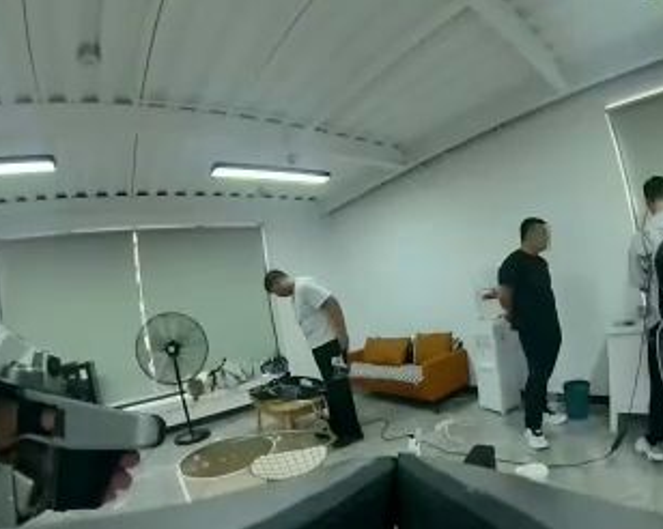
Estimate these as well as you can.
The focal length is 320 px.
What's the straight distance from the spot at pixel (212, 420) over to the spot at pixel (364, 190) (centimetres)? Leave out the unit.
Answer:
357
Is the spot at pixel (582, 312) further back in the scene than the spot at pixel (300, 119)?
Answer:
no
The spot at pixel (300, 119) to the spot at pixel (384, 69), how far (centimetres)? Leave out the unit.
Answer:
89
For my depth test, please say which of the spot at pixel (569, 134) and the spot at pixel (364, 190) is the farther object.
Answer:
spot at pixel (364, 190)
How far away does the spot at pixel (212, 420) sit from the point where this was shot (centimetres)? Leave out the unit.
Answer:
384
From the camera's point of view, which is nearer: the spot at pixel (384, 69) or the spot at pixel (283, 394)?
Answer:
spot at pixel (384, 69)
